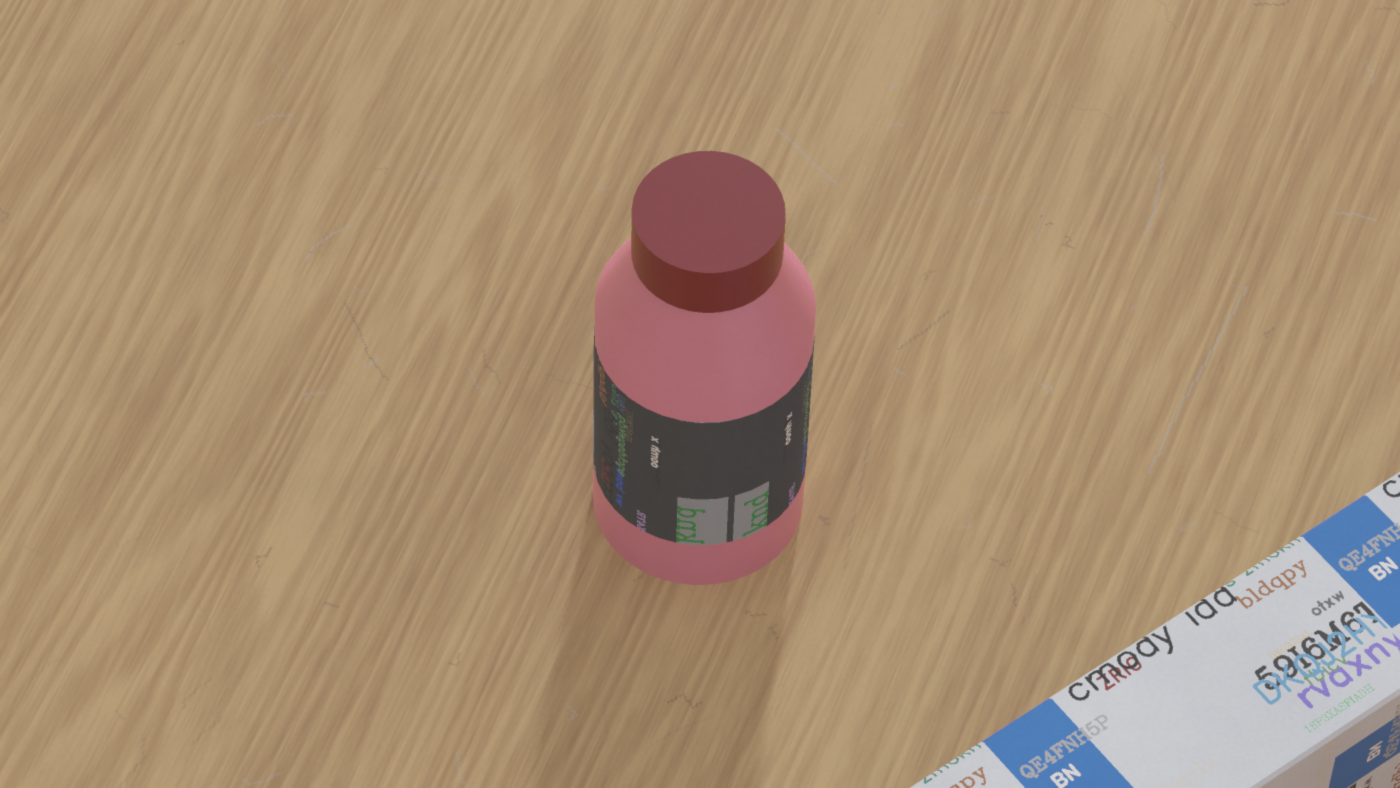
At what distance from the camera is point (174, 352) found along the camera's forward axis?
3.689 feet

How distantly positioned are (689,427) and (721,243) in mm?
45

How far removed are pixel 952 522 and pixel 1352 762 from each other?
108 mm

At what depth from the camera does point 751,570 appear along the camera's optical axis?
1094 mm

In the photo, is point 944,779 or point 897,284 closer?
point 944,779

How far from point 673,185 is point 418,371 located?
0.115 metres

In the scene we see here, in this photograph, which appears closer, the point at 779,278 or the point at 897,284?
the point at 779,278

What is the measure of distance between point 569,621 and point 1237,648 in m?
0.142

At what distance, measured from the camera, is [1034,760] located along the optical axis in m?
1.020

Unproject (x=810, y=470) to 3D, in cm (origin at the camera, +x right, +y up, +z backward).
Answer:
(2.3, -1.6, -111.0)

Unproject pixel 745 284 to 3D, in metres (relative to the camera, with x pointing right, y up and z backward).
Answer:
(0.009, 0.021, -1.023)

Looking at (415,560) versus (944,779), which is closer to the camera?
(944,779)

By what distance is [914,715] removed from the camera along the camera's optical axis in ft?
3.528

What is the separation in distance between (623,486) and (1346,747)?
157 mm

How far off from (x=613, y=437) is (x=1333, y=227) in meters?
0.183

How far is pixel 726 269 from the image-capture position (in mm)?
1017

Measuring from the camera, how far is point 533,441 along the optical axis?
111.3 centimetres

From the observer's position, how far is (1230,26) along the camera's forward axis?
1.183m

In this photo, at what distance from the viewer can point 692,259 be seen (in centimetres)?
101.9

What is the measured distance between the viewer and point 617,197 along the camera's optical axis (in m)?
1.151

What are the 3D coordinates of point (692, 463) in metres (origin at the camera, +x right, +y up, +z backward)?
(-0.002, -0.014, -1.057)
